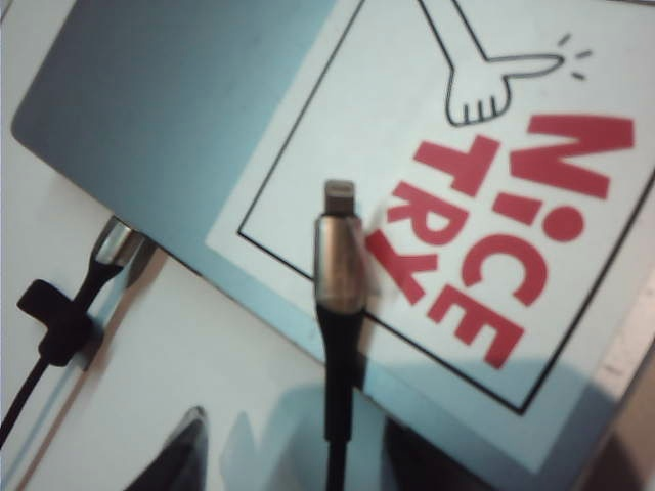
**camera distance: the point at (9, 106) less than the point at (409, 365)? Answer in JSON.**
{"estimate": false}

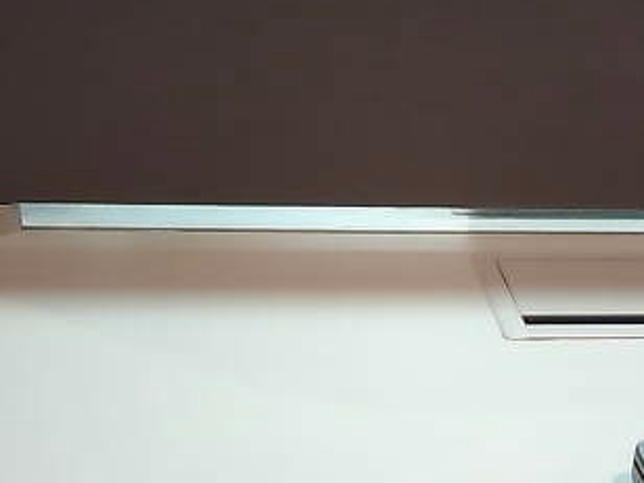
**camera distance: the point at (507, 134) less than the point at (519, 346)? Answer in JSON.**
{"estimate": false}

